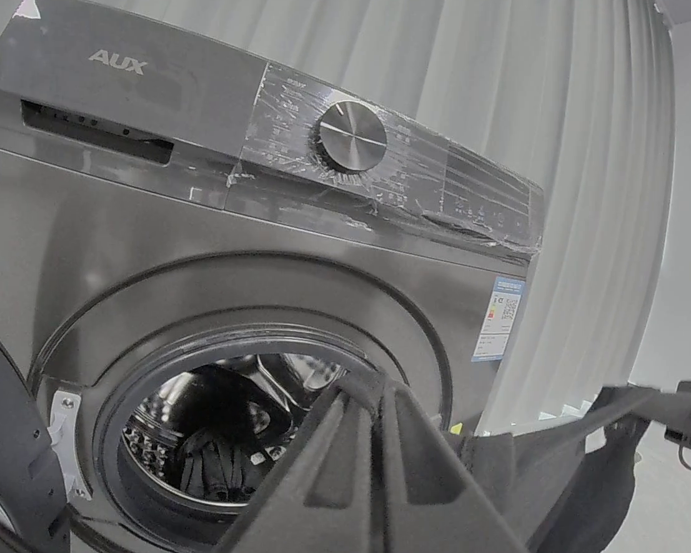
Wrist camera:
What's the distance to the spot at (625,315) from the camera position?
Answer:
Depth: 151.8 centimetres.
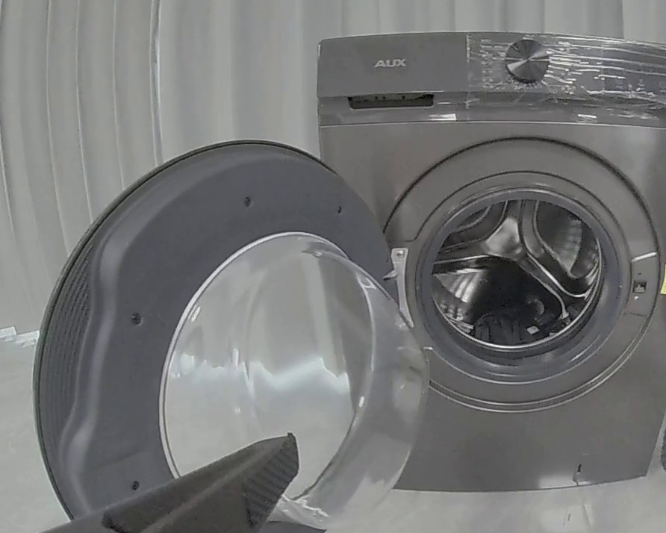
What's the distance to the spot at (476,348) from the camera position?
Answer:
Depth: 64.6 centimetres.
